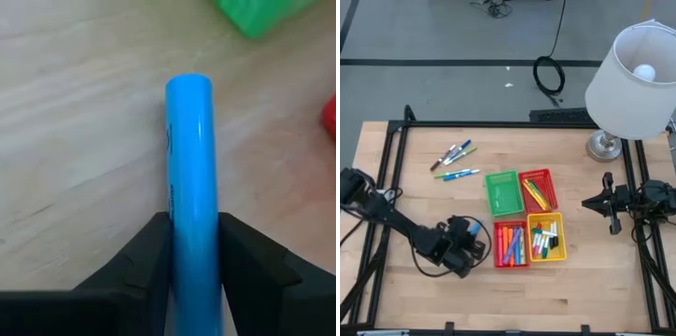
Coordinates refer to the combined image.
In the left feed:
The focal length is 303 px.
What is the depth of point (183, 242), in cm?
9.1
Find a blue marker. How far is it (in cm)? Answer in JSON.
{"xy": [189, 168], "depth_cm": 9.4}
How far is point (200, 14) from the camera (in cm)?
13.0
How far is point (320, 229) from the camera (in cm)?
11.9
